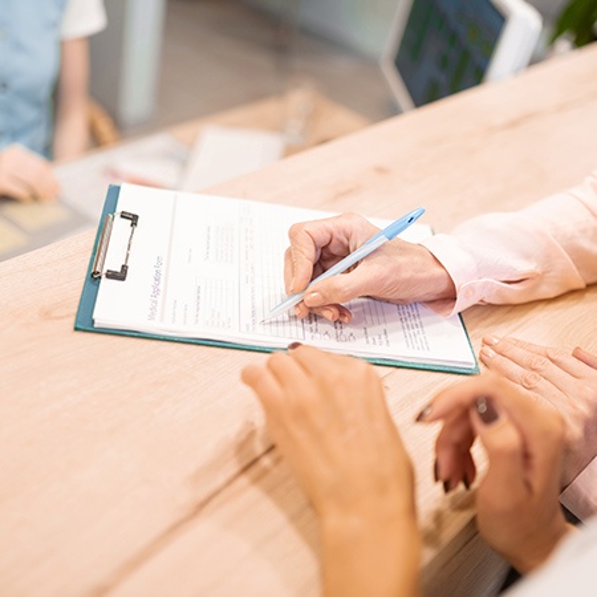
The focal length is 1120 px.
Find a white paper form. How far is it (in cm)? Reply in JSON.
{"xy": [246, 283], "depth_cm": 79.4}
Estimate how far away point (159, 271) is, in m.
0.780
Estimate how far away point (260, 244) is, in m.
0.838
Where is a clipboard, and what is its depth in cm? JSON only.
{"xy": [122, 272], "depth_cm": 76.5}
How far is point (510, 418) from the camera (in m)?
0.645
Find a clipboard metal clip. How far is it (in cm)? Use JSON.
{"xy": [106, 242], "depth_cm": 78.7}
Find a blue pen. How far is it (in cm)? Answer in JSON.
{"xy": [352, 259], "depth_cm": 77.6}
